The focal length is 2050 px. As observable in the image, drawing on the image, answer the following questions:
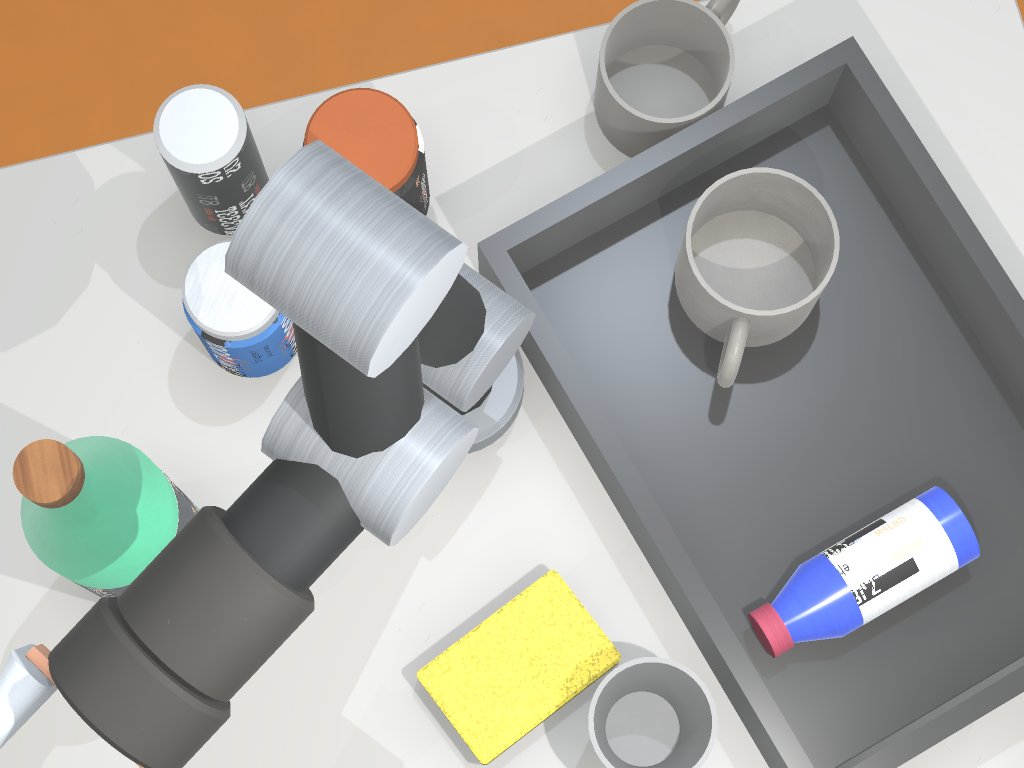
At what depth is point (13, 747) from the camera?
1.218 metres

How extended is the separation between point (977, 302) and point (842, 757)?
0.284 m

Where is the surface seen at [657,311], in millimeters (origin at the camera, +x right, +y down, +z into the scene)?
(90, -45, 1272)

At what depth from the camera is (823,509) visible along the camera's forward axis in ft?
4.088

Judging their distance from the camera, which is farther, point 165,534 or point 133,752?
point 165,534

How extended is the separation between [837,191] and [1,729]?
63.7 centimetres

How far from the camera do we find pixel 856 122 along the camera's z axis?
1.269 metres

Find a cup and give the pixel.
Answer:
[652, 716]

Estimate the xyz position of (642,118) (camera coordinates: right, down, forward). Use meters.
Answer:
(0.078, -0.158, 1.220)

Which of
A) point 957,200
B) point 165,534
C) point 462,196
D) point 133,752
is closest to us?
point 133,752

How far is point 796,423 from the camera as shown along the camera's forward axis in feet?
4.125

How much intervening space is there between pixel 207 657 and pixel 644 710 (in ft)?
1.316

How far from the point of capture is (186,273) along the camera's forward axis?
46.03 inches

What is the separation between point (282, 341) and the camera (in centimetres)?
121.3

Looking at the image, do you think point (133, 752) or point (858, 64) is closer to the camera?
point (133, 752)

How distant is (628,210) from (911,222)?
0.575 ft

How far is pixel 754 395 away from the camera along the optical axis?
4.136 feet

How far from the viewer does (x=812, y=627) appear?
1.193 meters
